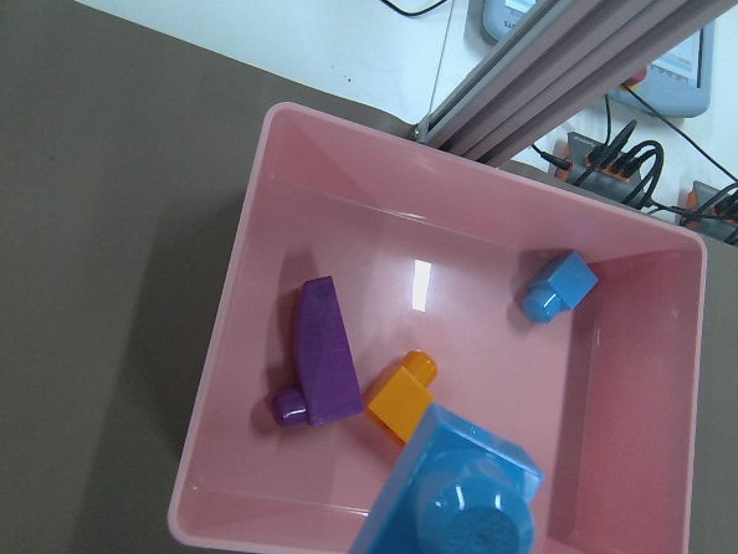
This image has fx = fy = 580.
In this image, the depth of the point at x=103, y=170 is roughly 395 mm.
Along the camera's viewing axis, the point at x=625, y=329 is 460 mm out.
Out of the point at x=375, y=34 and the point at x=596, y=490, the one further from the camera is the point at x=375, y=34.
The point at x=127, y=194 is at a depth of 396 mm.
